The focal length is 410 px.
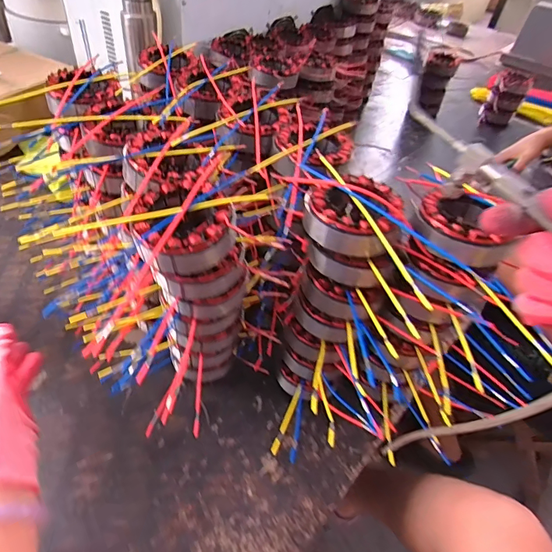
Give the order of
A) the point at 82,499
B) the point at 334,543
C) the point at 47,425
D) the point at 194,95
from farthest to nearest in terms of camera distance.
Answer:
1. the point at 334,543
2. the point at 194,95
3. the point at 47,425
4. the point at 82,499

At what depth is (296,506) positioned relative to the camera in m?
0.427

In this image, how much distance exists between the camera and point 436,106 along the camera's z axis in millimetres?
1163

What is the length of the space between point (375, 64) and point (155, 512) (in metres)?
1.207

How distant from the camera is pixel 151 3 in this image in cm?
69.3

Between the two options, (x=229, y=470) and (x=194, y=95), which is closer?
(x=229, y=470)

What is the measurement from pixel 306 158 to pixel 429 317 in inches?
8.06

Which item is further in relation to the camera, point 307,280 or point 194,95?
point 194,95

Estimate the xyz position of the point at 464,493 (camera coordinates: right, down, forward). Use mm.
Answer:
(213, 250, 474)

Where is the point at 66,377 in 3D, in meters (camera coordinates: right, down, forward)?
(-0.267, 0.129, 0.490)

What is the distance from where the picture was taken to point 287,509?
1.388ft

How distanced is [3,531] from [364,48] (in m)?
1.151

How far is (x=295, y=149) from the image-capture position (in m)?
0.424

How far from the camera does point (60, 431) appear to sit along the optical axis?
44.1cm

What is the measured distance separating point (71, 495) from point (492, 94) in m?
1.290

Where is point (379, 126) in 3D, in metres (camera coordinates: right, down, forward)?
(0.281, -0.413, 1.195)

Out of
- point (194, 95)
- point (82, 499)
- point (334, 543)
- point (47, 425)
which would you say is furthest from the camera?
point (334, 543)

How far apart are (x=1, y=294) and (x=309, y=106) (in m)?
0.588

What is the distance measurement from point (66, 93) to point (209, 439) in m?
0.431

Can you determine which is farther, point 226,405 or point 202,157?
point 226,405

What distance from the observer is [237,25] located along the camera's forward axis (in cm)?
83.4

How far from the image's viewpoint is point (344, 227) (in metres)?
0.349

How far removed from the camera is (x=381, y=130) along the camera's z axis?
1.186 m
